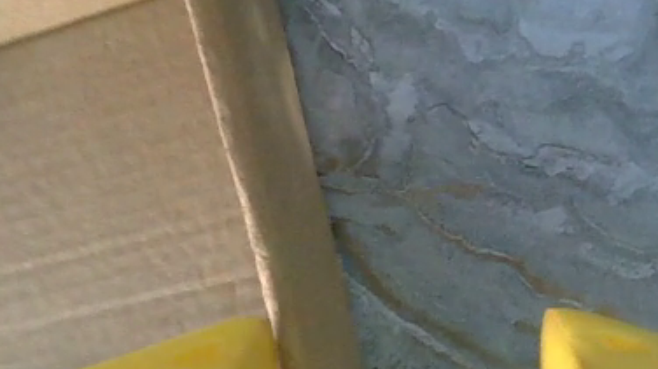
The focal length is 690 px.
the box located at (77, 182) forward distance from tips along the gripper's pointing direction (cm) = 5.1
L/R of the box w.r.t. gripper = left
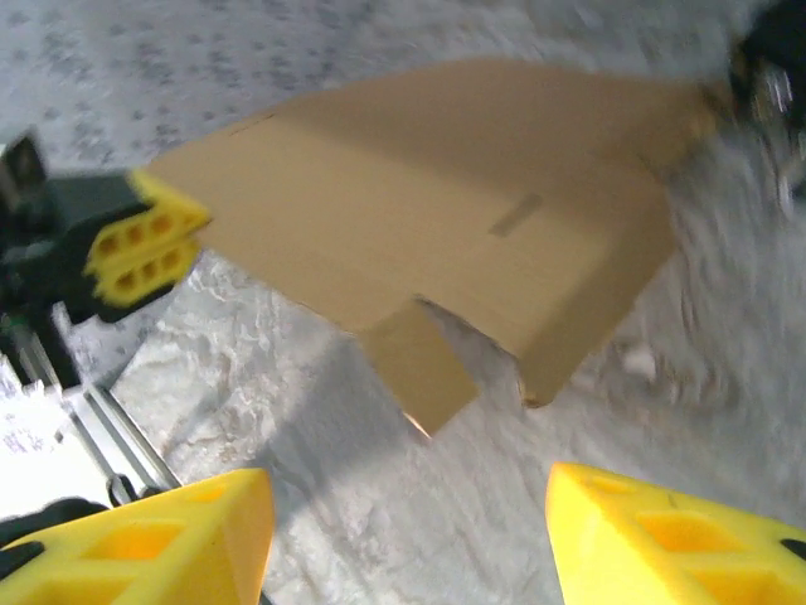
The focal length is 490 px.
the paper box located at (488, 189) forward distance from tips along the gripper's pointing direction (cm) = 18.1
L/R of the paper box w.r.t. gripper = right
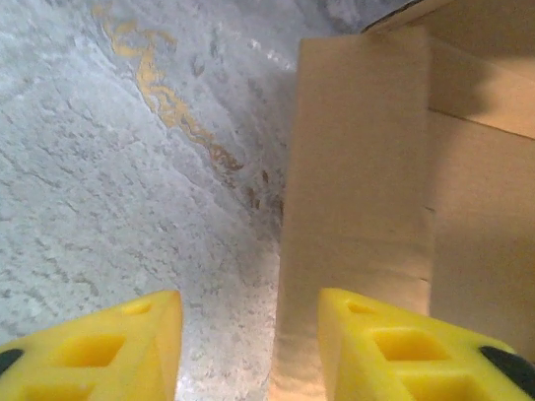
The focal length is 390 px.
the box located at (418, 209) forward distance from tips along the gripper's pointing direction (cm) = 1.9
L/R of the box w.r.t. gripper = right
